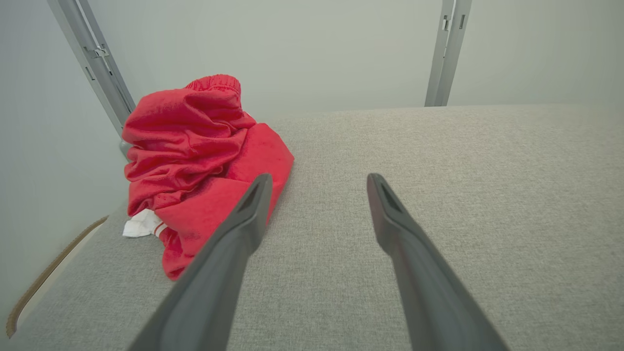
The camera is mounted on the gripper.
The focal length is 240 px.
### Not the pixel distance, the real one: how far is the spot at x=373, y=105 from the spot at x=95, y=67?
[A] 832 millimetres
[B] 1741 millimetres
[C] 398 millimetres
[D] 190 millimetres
[A]

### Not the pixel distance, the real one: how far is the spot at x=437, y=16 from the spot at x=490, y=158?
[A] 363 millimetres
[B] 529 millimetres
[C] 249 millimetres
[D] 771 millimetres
[B]

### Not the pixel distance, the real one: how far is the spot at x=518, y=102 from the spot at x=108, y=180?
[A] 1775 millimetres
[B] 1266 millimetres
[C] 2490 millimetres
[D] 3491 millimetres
[B]

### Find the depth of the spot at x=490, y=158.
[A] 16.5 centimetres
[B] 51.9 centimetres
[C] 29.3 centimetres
[C]

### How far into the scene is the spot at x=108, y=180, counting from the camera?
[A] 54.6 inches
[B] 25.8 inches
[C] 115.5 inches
[B]

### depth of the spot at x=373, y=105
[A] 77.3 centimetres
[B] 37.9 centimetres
[A]

